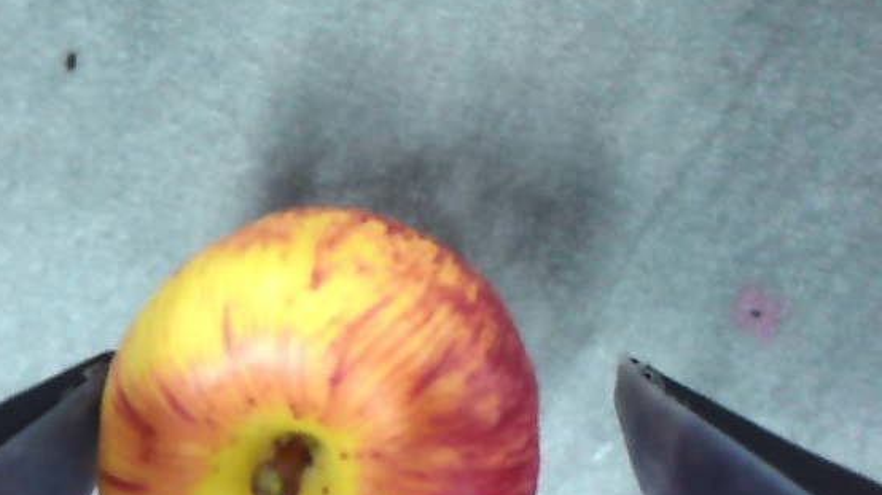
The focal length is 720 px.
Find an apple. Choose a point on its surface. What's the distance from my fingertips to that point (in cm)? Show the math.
Where the fingertips would meet: pixel (384, 371), depth ~ 13.4 cm
Apple: pixel (320, 403), depth ~ 9.8 cm
Forward = object depth - fingertip depth = 9.8 - 13.4 = -3.6 cm
Right of the fingertips ~ -0.9 cm
Down from the fingertips ~ -0.3 cm
Straight-line distance = sqrt(forward**2 + right**2 + down**2) = sqrt((-3.6)**2 + (-0.9)**2 + (-0.3)**2) = 3.7 cm
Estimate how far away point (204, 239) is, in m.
0.162
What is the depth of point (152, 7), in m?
0.159
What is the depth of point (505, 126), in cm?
15.7
